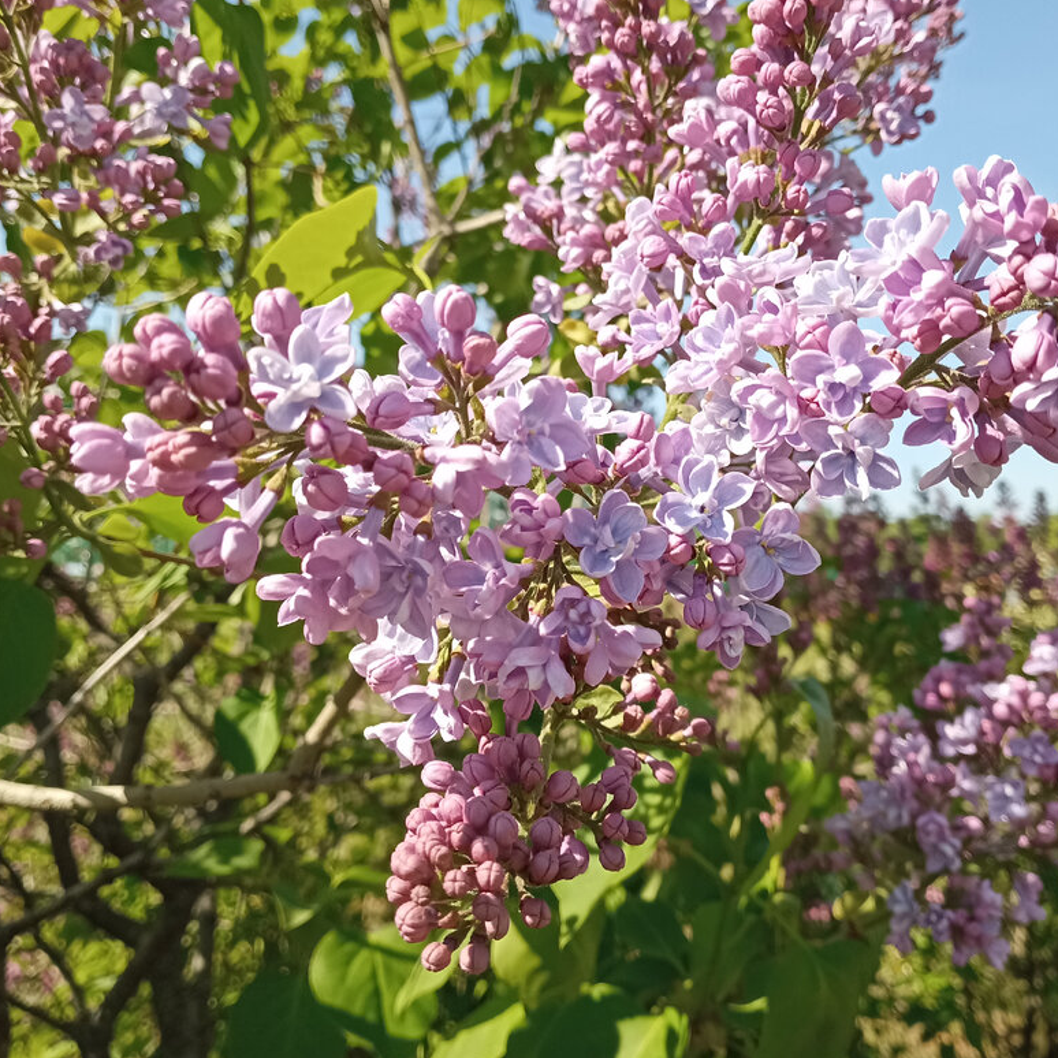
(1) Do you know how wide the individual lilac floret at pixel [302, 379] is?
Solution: My estimate is 17 millimetres.
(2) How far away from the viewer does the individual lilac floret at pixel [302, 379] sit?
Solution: Around 212 millimetres.
